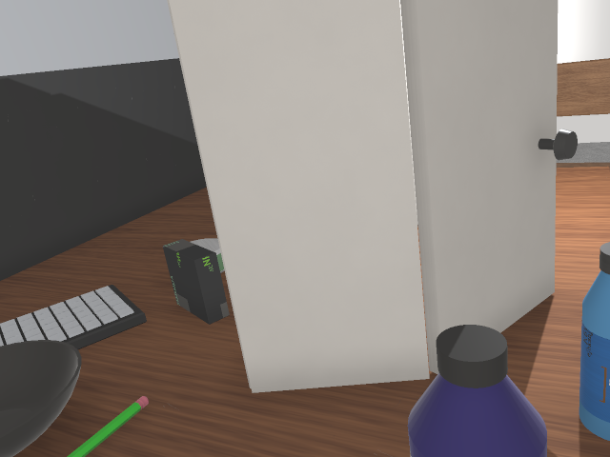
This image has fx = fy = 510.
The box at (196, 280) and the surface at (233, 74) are 27.7 cm apart.
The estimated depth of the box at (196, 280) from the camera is 57.6 cm.
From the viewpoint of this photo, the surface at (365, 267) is 40.6 cm away.
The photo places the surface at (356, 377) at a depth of 44.0 cm.
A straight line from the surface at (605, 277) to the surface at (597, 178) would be 67.3 cm long.
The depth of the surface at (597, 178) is 89.6 cm.
